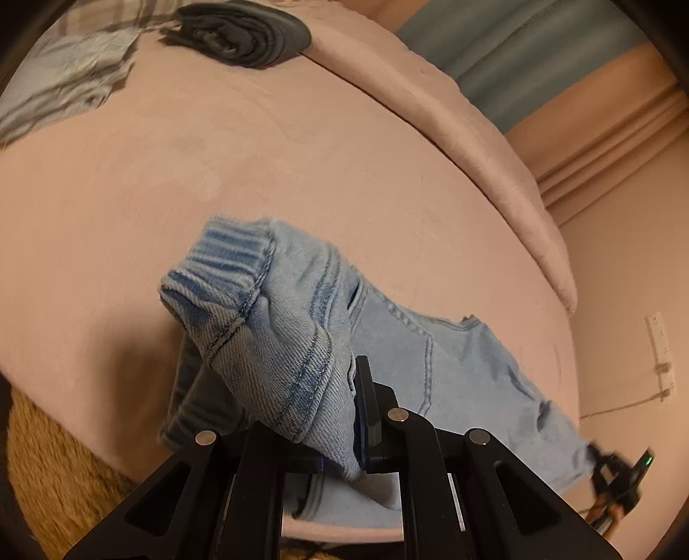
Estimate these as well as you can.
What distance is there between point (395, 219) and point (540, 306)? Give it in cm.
46.6 centimeters
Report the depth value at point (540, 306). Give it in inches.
20.2 inches
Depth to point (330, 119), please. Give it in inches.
12.7 inches
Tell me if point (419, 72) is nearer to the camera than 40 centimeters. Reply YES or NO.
NO
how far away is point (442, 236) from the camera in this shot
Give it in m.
0.347 meters
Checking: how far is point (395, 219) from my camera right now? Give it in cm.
30.1 centimeters
